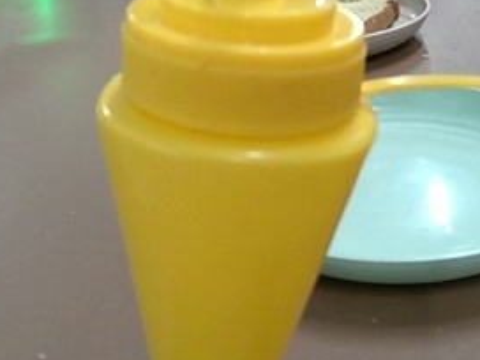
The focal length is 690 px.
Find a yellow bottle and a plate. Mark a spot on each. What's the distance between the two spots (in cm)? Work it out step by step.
Yellow bottle: pixel (237, 124), depth: about 8.7 cm
Plate: pixel (477, 177), depth: about 36.8 cm
Offset across the image: about 11.9 cm
Depth offset = 36.8 - 8.7 = 28.1 cm
Straight-line distance = sqrt(offset across the image^2 + depth offset^2) = sqrt(11.9^2 + 28.1^2) = 30.5 cm
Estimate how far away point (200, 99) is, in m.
0.086
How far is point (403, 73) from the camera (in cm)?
53.5
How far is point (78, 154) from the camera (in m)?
0.457
